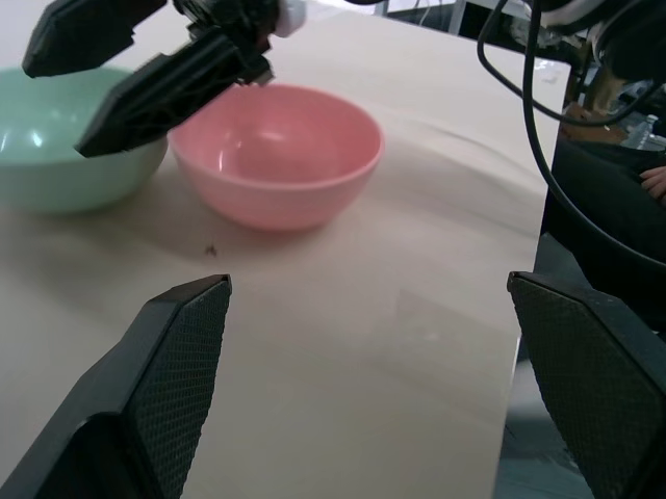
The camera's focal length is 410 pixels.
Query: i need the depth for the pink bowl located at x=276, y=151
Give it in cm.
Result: 31.8 cm.
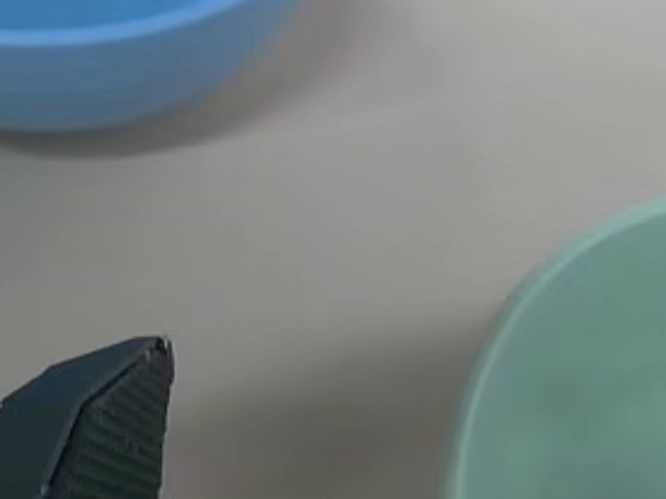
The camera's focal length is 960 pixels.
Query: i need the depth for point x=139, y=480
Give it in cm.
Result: 8.9 cm.
